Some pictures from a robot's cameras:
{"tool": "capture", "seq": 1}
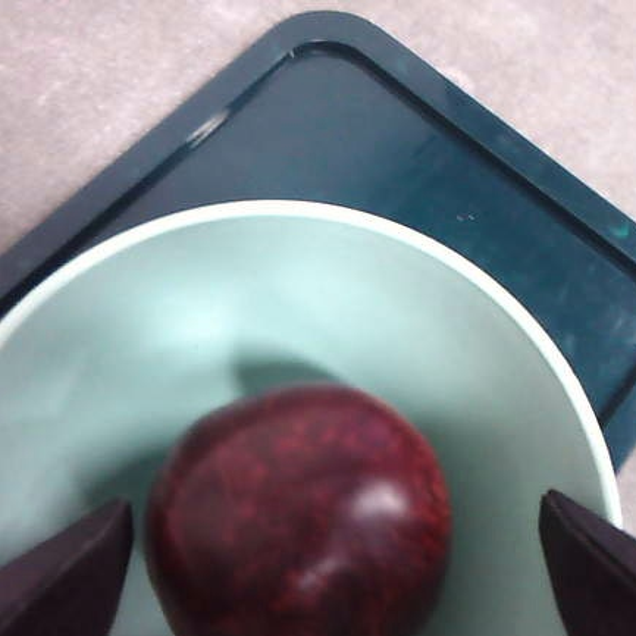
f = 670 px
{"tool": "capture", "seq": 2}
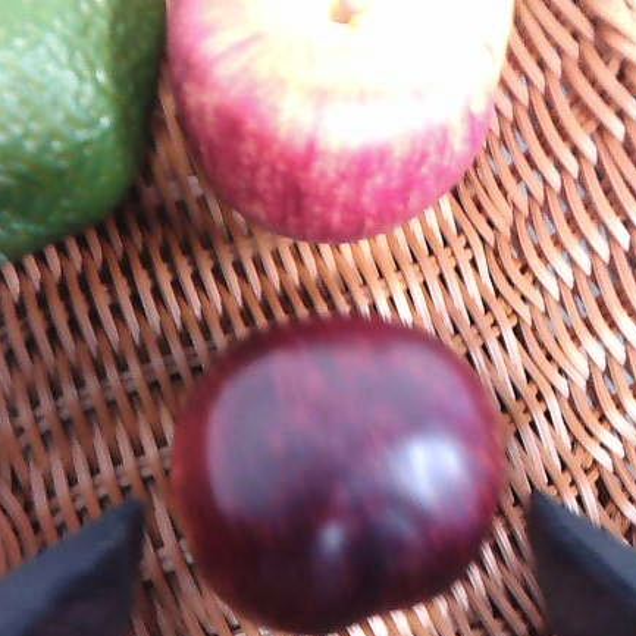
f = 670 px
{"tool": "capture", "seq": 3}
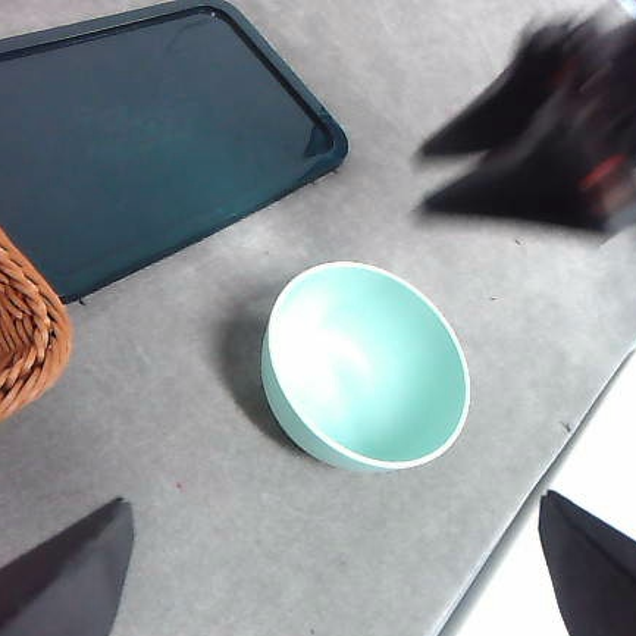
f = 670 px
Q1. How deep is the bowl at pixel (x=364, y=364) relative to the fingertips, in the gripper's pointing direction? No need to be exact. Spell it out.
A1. Twenty-nine centimetres.

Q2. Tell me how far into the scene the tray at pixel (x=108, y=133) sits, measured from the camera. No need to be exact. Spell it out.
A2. Forty-one centimetres.

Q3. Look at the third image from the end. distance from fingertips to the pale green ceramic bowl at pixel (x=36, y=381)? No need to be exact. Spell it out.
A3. Six centimetres.

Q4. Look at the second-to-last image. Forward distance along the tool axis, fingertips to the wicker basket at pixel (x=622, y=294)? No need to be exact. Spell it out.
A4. Five centimetres.

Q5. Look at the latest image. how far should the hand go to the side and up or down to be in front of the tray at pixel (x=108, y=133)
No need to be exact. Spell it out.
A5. Fourteen centimetres to the left, five centimetres up.

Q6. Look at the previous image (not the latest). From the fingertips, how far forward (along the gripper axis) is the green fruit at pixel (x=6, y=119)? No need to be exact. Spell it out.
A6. Three centimetres.

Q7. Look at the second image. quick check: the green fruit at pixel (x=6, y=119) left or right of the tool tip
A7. Left.

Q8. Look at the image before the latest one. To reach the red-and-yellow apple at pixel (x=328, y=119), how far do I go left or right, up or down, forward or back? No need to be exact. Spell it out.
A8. Zero centimetres to the left, seven centimetres up, two centimetres forward.

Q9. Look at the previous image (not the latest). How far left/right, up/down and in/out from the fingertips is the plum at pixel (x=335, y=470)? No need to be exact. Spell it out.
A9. Zero centimetres to the left, two centimetres up, two centimetres back.

